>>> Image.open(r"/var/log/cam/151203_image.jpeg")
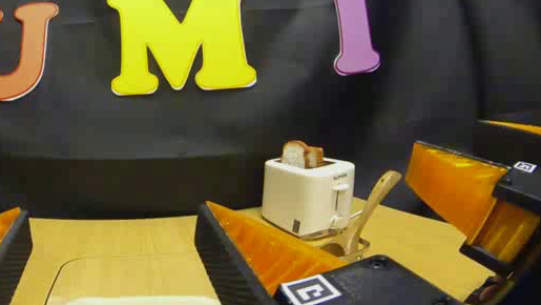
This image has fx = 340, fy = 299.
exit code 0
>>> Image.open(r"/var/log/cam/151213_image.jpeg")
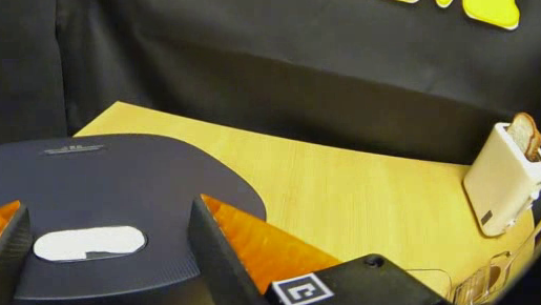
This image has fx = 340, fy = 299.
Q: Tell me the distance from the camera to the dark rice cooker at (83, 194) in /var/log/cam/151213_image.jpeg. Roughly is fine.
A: 6 inches.
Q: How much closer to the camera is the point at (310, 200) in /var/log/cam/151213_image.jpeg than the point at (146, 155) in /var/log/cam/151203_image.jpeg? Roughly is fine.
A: 5 inches.
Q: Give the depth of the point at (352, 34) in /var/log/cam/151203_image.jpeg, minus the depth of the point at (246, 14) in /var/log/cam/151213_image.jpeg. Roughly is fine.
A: 7 inches.
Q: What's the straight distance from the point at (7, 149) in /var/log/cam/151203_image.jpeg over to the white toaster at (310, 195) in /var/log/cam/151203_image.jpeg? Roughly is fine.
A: 25 inches.
